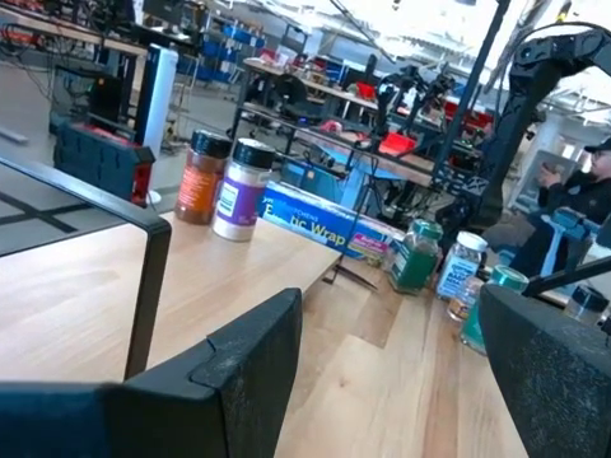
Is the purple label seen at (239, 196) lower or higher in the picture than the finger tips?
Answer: The purple label seen at (239, 196) is higher in the picture.
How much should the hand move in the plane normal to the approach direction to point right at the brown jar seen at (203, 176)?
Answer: It's 17.4 cm left and 4.2 cm down.
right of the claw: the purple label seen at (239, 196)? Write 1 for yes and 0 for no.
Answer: 0
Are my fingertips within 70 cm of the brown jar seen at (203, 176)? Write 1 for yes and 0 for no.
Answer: 1
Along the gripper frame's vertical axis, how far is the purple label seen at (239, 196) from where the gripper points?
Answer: Shift 6.2 cm down.
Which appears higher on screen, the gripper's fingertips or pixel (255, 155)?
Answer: In the picture, pixel (255, 155) appears higher than the gripper's fingertips.
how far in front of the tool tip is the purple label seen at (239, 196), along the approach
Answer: Around 34.4 cm forward.
